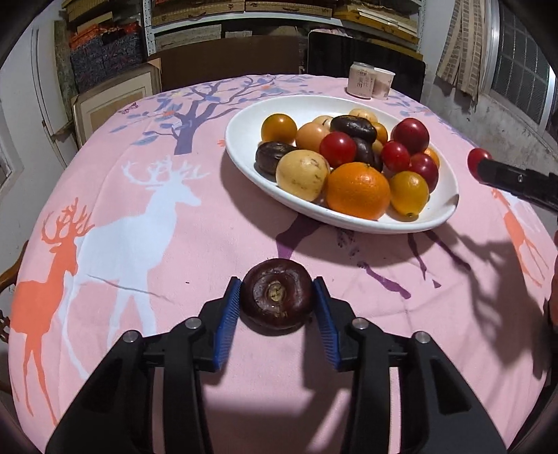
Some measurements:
Would choosing the can located at (361, 73) be an error if the request was for whichever of the can located at (361, 73) and the dark purple-brown fruit located at (276, 290) is further left in the image?
yes

A robot computes the horizontal offset from the dark purple-brown fruit located at (276, 290) to the small red tomato located at (396, 158) in image pixels, with x increasing rightward. Is that offset negative or positive?
positive

To tow the paper cup located at (384, 78) closer to the centre of the photo, which side of it should the rope be tied to, left or right?
left

Suppose we store range-from-camera for the paper cup located at (384, 78) and the small red tomato located at (396, 158). Which gets the maximum of the two ranges, the paper cup located at (384, 78) or the small red tomato located at (396, 158)?
the paper cup

